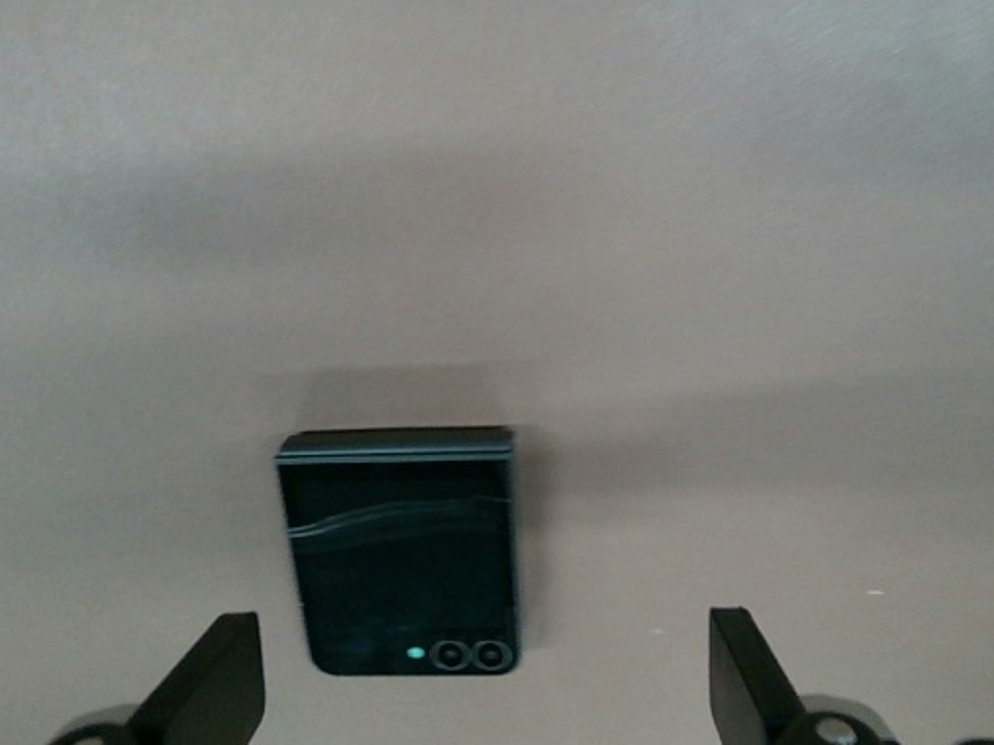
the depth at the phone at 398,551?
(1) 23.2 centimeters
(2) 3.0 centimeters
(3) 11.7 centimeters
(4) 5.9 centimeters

1

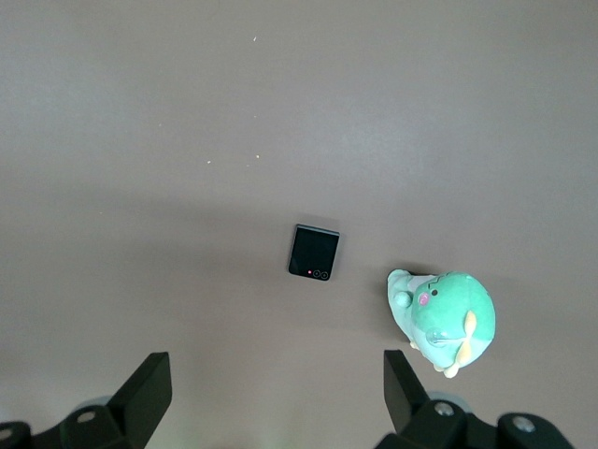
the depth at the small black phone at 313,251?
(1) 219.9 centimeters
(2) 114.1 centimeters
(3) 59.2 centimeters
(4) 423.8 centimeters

3

